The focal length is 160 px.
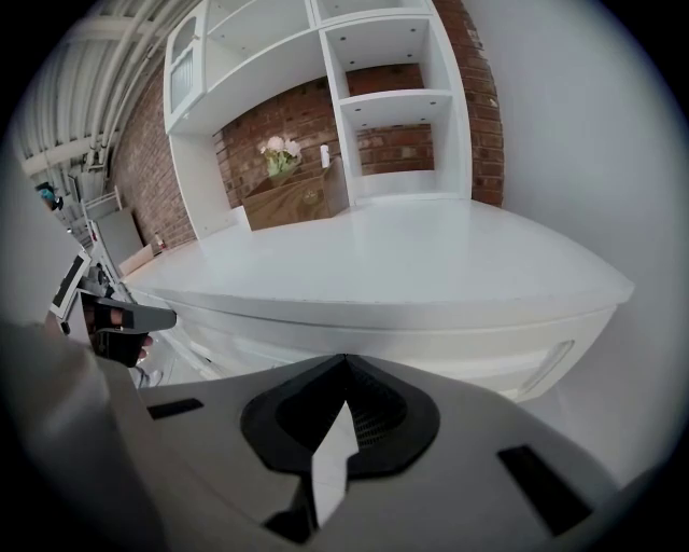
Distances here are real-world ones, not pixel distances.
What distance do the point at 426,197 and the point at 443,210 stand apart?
0.14 meters

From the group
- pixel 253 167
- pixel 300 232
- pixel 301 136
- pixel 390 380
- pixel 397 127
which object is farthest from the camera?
pixel 253 167

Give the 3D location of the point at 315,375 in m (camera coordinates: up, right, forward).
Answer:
(-0.053, -0.015, 0.076)

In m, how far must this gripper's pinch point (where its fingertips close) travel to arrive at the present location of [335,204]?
0.26

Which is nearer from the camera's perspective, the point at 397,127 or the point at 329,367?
the point at 329,367

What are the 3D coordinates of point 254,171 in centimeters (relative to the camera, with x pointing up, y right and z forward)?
(51.4, -45.7, 67.7)

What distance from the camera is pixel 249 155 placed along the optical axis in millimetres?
636

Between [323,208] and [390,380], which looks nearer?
[390,380]

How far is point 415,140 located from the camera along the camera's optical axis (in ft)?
1.59

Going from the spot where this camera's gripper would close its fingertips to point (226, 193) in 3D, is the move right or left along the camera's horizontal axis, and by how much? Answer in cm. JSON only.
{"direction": "left", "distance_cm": 62.3}

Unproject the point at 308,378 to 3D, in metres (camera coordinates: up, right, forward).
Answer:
(-0.053, -0.019, 0.072)

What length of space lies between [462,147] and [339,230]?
1.161 feet

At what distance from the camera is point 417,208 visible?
245 millimetres

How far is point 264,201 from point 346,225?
191 millimetres

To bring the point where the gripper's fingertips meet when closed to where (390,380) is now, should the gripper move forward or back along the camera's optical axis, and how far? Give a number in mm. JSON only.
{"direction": "back", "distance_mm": 37}

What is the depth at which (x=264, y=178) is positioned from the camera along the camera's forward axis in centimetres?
68.7

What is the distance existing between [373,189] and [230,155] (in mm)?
788

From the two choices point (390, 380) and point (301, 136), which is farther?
point (301, 136)

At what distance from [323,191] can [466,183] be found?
0.33 metres

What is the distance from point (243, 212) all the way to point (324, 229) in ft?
2.42

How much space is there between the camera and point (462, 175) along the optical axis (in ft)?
0.95

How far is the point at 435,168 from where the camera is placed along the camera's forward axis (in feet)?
1.47

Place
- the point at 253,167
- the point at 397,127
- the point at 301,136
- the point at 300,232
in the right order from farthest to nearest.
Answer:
the point at 253,167 → the point at 301,136 → the point at 397,127 → the point at 300,232

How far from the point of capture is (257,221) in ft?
1.01

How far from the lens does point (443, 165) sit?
14.97 inches

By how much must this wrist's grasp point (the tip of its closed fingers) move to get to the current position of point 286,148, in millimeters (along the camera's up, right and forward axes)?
(513, -207, 382)

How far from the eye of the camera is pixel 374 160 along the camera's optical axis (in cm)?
56.0
